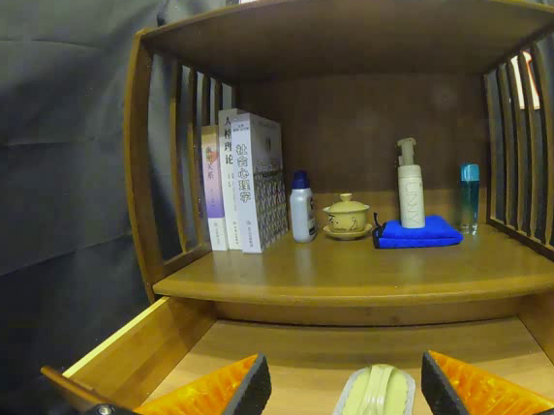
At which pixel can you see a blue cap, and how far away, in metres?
[301, 180], 0.543 metres

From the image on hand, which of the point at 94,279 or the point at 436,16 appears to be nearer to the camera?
the point at 436,16

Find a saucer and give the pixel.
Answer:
(347, 217)

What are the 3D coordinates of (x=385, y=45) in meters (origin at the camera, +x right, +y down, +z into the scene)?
(0.155, -0.296, 0.417)

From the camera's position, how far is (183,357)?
0.378 m

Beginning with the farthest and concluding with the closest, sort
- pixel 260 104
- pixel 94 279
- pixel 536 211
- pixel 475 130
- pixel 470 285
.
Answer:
pixel 94 279, pixel 260 104, pixel 475 130, pixel 536 211, pixel 470 285

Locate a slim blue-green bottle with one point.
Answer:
[468,196]

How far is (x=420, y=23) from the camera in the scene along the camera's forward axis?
318 millimetres

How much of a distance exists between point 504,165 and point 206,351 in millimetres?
598

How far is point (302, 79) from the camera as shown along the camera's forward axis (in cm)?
62.6

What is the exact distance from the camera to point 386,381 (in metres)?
0.238

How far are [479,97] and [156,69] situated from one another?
1077 mm

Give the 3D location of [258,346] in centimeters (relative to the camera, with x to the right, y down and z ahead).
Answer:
(-3.4, 21.8, 39.9)

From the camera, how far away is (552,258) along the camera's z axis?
0.291 metres

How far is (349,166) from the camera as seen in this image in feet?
2.058

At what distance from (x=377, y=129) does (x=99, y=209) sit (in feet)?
2.794

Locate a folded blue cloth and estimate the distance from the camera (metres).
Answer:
(422, 237), 0.450 metres

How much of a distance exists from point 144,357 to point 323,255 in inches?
11.75

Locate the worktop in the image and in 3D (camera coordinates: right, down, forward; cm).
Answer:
(352, 274), at (9.0, 9.4, 37.3)

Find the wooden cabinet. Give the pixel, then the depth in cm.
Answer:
(352,39), 40.0 cm

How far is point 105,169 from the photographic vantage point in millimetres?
925

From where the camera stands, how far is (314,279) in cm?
36.8

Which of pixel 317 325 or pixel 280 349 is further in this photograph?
pixel 317 325
